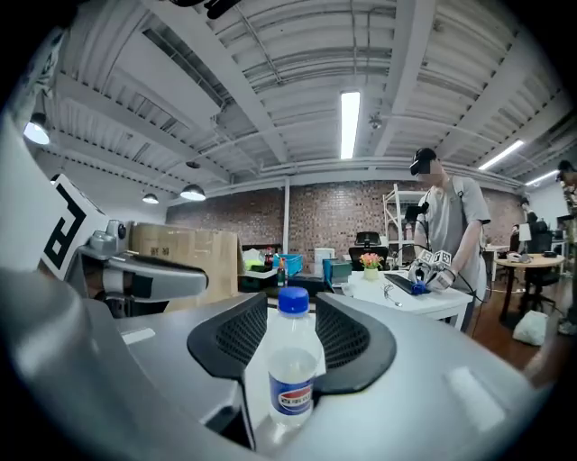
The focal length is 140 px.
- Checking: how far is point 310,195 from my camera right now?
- Somewhere near 9.8 feet.
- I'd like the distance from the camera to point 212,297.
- Around 1.0 feet.
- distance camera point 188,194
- 7.5 feet.
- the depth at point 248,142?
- Roughly 7.9 feet from the viewpoint.
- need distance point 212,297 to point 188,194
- Estimated: 9.2 feet.
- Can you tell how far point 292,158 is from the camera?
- It's about 9.8 feet away.
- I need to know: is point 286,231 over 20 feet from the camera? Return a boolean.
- false
